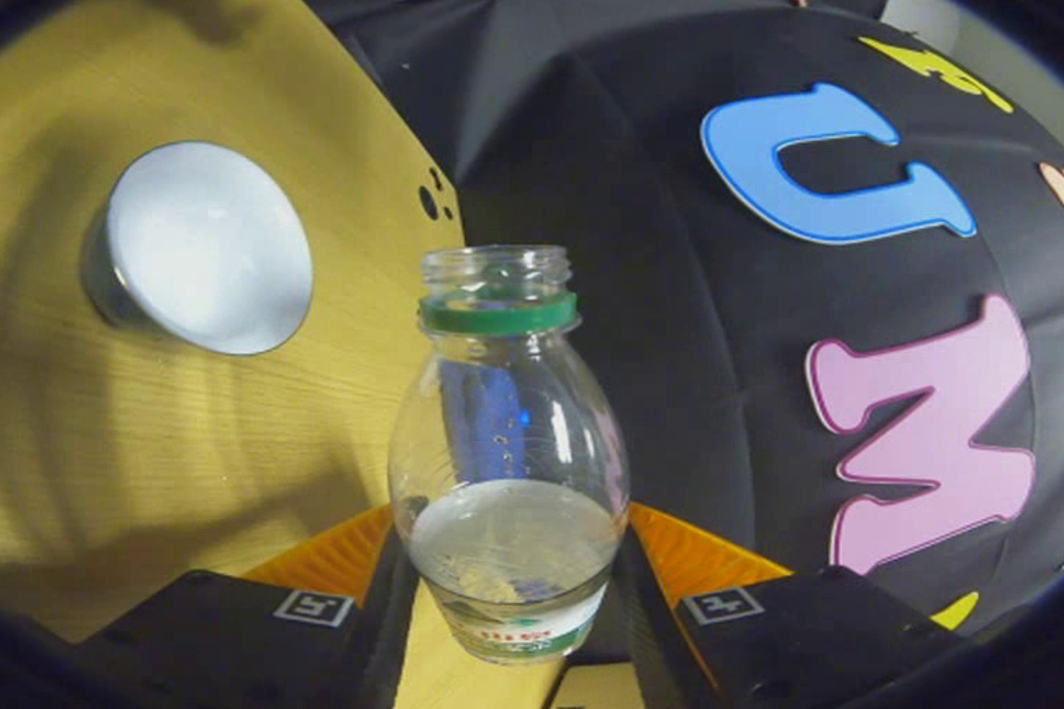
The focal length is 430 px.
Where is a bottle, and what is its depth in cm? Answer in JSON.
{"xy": [506, 471], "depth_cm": 9.2}
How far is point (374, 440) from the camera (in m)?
0.23
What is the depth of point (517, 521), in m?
0.09
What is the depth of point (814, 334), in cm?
35.6
